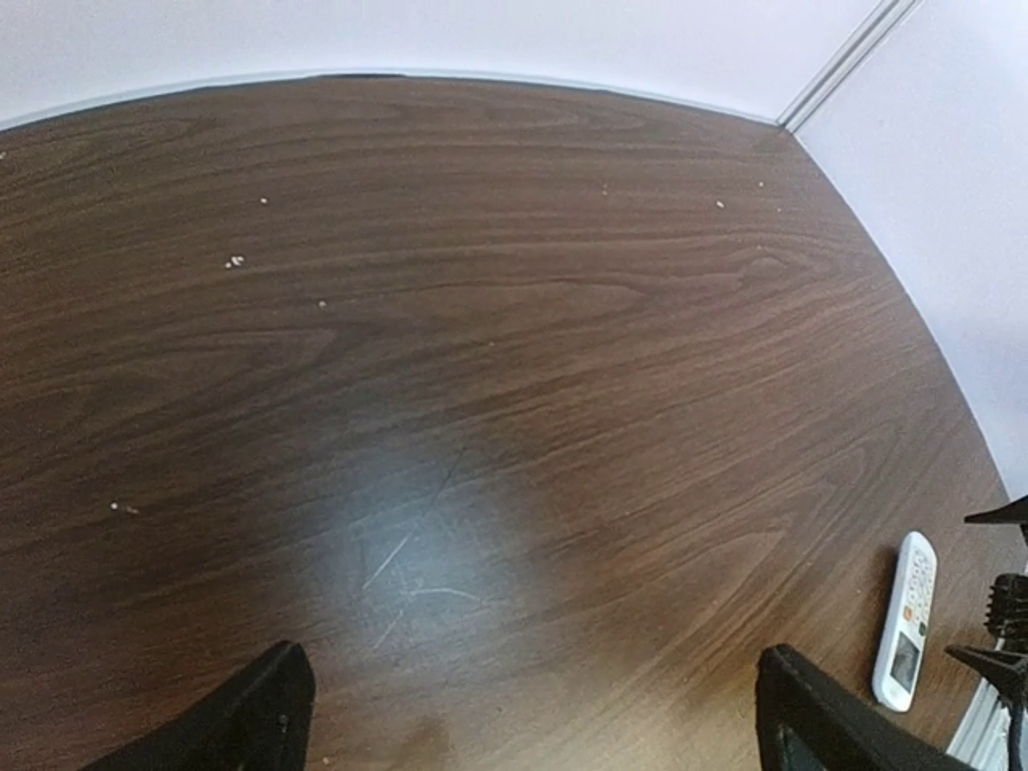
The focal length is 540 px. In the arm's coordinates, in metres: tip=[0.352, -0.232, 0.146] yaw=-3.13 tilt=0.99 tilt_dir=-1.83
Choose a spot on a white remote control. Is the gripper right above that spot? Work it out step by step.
White remote control: at (897, 667)
Where the gripper would land: (411, 674)
Gap right in the image ≈ 0.322 m
Gap up in the image ≈ -0.020 m
Image right, in the arm's axes = (cos(yaw), sin(yaw)) = (cos(-3.13), sin(-3.13)) = (-1.000, -0.012)
Image up, in the arm's axes = (-sin(yaw), cos(yaw)) = (0.012, -1.000)
Move = gap right × image right + gap up × image up = 0.322 × (-1.000, -0.012) + (-0.020) × (0.012, -1.000) = (-0.322, 0.016) m
New position = tip + move = (0.352, -0.232) + (-0.322, 0.016) = (0.030, -0.216) m
Distance to move = √((-0.322)² + 0.016²) = 0.322 m
Lined up (within 0.02 m)? 0.322 ≥ 0.02, so no
